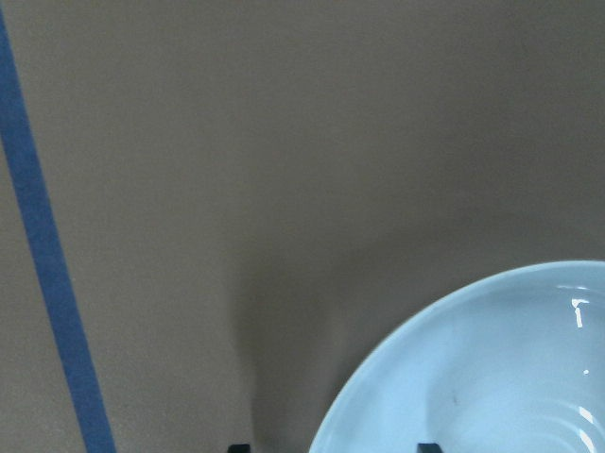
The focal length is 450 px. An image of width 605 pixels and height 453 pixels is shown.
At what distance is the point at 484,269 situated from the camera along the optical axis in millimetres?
167

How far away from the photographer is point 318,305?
0.162m

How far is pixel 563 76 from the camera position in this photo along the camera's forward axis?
0.162 meters

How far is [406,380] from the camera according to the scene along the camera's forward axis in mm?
164

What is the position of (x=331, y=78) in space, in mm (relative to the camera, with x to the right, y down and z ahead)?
(10, -54, 155)

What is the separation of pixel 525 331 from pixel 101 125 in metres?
0.168

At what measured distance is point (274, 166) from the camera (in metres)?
0.156

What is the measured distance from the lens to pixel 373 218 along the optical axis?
161 mm

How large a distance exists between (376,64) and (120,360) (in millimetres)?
138

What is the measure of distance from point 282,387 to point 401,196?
0.270 ft

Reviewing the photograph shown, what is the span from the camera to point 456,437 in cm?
16.9

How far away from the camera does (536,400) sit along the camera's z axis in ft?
0.556

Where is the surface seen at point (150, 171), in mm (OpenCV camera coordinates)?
(-52, -22, 152)

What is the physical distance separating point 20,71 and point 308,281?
4.70 inches

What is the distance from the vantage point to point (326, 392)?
165 millimetres

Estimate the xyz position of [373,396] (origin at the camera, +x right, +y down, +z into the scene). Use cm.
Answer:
(2.6, 6.0, 16.4)

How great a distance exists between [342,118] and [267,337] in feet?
0.272

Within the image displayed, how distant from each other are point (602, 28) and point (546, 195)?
0.209ft
